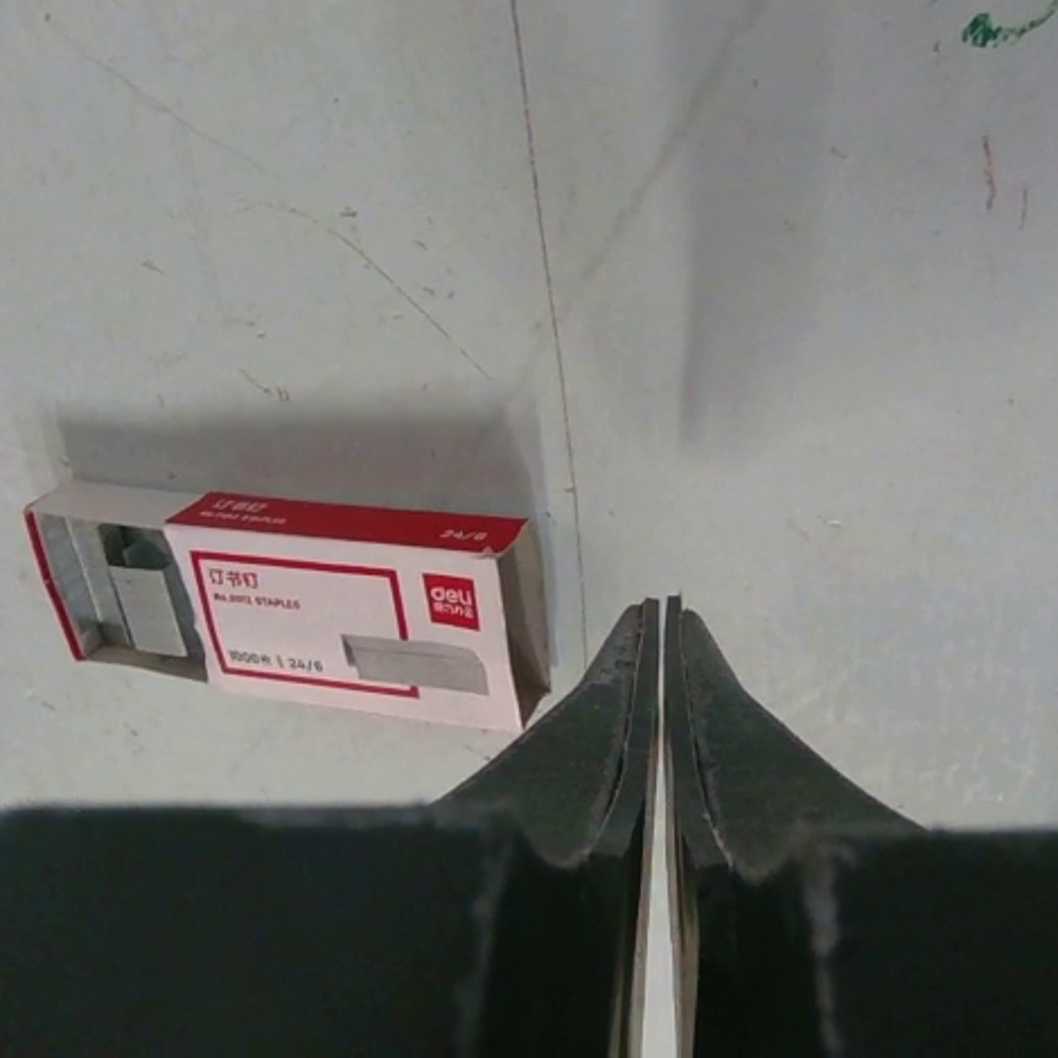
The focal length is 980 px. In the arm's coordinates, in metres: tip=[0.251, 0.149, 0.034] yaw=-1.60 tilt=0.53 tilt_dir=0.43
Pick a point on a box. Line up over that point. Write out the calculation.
Box: at (359, 607)
Spot straight below the gripper: (696, 554)
Error right in the image ~ -0.058 m
Error up in the image ~ -0.010 m
Image right, in the arm's axes = (cos(yaw), sin(yaw)) = (cos(-1.60), sin(-1.60)) = (-0.029, -1.000)
Image up, in the arm's axes = (-sin(yaw), cos(yaw)) = (1.000, -0.029)
Move = error right * image right + error up * image up = -0.058 * (-0.029, -1.000) + (-0.010) * (1.000, -0.029) = (-0.008, 0.058) m
New position = tip + move = (0.251, 0.149) + (-0.008, 0.058) = (0.243, 0.207) m
Length of the move = sqrt((-0.008)**2 + 0.058**2) = 0.059 m
Lined up before moving (within 0.02 m)? 0.059 >= 0.02, so no
